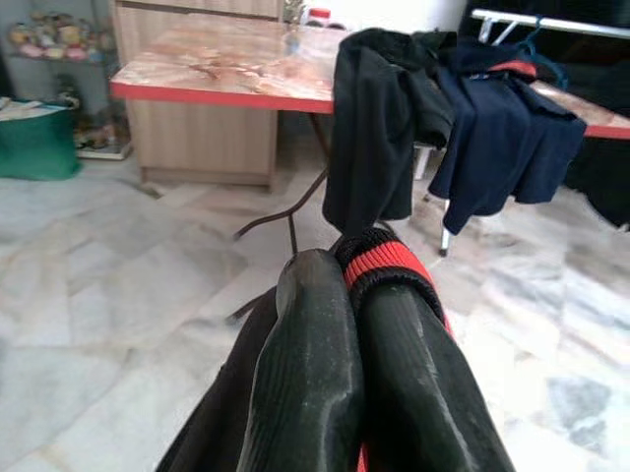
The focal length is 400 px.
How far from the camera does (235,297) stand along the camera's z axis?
48.34 inches

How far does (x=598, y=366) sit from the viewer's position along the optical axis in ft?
3.86

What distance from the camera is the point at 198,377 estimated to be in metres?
0.98

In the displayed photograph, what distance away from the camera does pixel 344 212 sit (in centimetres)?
65.6

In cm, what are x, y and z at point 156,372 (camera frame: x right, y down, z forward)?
(-39.6, 34.0, 97.7)

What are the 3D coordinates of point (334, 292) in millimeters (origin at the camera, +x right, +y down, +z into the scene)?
(3, 10, 69)

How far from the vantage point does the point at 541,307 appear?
136.8 cm

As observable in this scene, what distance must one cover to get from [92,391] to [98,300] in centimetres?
30.9

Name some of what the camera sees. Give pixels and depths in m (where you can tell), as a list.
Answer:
- clothes rail [551, 22]
- black garment [379, 128]: 0.553 m
- pale marbled tile floor [118, 296]: 1.168 m
- green bin [39, 142]
- big table [226, 69]: 0.623 m

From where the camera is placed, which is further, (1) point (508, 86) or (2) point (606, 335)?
(2) point (606, 335)

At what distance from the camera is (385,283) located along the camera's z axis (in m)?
0.07

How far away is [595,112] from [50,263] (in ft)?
4.91

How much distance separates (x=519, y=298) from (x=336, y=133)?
111.8 cm

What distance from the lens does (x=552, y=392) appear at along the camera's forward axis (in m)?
1.07

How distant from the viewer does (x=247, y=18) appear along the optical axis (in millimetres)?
1380

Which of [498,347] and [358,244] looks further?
[498,347]

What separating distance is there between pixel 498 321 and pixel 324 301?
4.517ft
